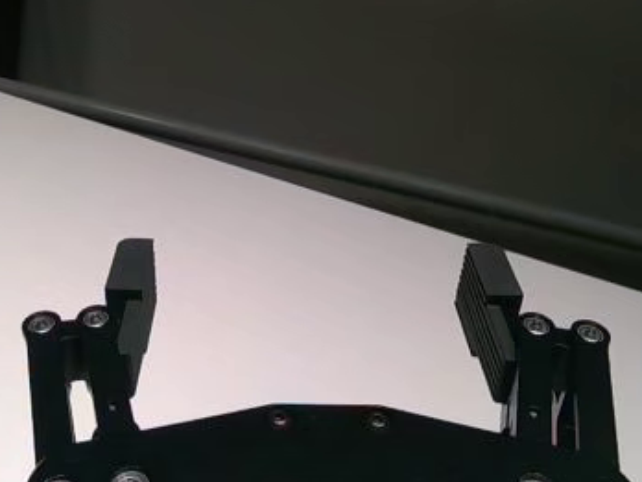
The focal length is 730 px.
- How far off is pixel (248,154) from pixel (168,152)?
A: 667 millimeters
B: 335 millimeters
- B: 335 millimeters
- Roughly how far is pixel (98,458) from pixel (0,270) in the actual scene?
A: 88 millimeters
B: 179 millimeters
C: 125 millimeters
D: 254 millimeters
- D: 254 millimeters
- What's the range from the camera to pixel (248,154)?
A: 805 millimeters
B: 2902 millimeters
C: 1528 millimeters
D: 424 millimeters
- A: 805 millimeters
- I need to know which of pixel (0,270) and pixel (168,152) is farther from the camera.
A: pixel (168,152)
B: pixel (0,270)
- A: pixel (168,152)
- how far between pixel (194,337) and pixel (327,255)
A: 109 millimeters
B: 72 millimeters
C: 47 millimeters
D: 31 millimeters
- A: 109 millimeters
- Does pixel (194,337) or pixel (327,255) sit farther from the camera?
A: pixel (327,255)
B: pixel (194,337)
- A: pixel (327,255)
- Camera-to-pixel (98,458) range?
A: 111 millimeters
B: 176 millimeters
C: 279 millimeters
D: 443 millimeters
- A: 111 millimeters
